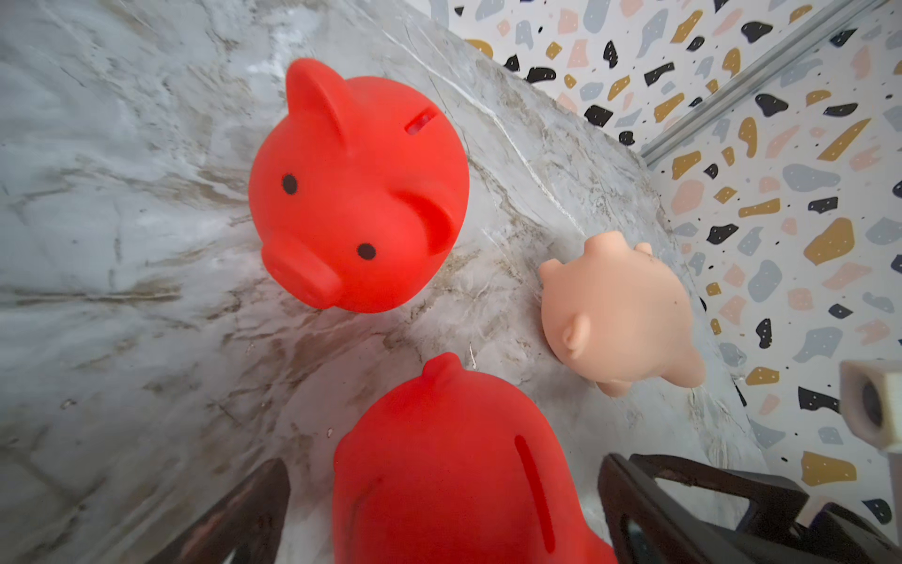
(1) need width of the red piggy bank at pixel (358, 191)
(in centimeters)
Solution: 9.2 cm.
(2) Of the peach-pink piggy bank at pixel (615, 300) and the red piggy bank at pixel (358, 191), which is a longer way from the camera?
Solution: The peach-pink piggy bank.
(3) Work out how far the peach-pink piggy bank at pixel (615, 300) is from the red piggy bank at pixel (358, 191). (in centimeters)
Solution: 18.6 cm.
